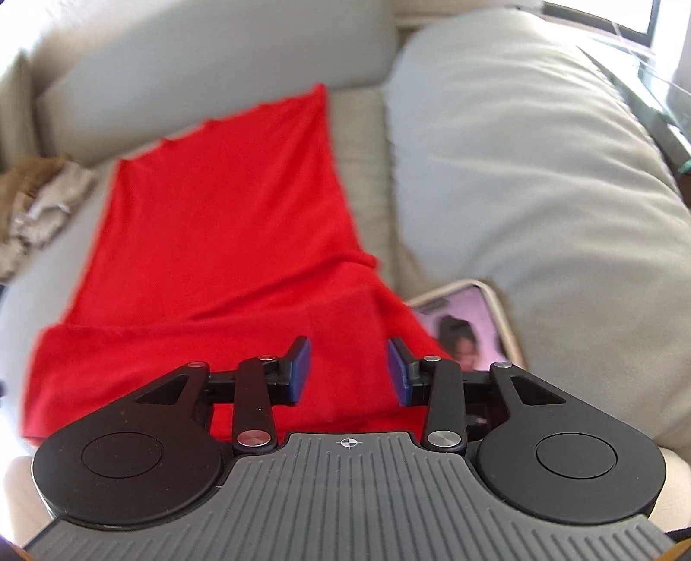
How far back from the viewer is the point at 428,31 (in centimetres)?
39.5

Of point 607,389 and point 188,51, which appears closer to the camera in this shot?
point 607,389

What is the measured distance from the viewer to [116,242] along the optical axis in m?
0.35

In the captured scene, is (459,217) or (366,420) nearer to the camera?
(366,420)

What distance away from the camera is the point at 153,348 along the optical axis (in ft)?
0.81

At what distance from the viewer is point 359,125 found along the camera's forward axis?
1.296ft

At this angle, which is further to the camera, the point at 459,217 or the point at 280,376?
the point at 459,217

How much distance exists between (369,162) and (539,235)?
0.22m

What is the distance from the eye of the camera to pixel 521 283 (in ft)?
0.64

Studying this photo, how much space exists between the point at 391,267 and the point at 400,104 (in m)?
0.23

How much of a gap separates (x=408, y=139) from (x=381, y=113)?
113 mm

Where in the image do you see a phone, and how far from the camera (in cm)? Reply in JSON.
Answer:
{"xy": [471, 328], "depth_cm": 20.0}

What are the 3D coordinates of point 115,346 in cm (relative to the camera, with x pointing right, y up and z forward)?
(-24.0, -7.1, 25.2)

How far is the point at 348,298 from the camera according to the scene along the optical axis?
0.23 meters

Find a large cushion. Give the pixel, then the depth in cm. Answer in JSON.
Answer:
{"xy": [540, 164], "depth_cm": 21.7}

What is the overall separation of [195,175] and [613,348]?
0.48m

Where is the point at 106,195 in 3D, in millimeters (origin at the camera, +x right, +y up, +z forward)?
(-432, 139, 423)

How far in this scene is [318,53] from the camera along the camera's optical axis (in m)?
0.42

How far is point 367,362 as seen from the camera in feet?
0.65
